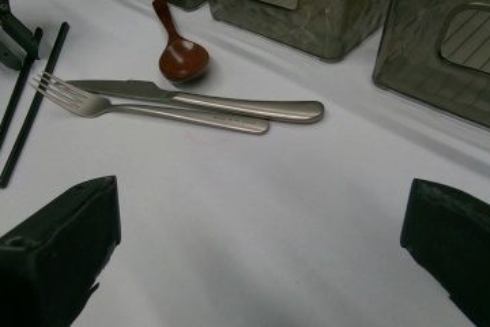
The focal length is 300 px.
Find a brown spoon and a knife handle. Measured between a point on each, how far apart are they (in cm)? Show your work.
Brown spoon: at (184, 57), depth: about 23.0 cm
Knife handle: at (289, 112), depth: about 19.5 cm
Offset across the image: about 8.9 cm
Depth offset = 23.0 - 19.5 = 3.5 cm
Straight-line distance = sqrt(offset across the image^2 + depth offset^2) = sqrt(8.9^2 + 3.5^2) = 9.6 cm
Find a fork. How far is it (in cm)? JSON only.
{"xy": [86, 105], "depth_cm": 24.1}
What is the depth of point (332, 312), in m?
0.125
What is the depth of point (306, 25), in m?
0.217
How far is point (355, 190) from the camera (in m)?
0.158
